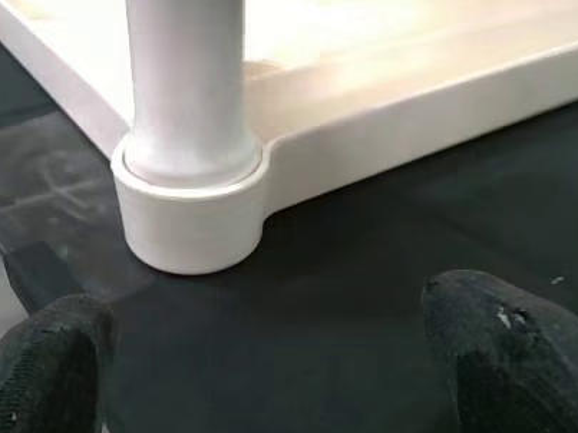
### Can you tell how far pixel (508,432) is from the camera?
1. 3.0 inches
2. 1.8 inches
1. 3.0 inches

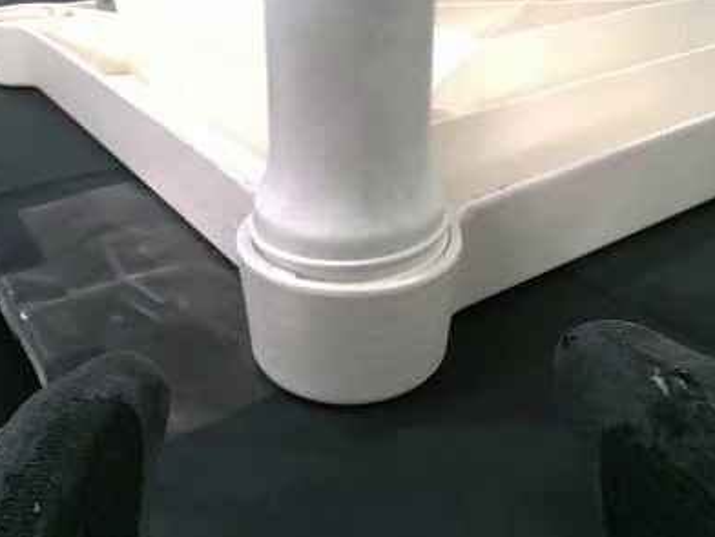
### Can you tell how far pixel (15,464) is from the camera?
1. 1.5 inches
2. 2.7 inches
2. 2.7 inches

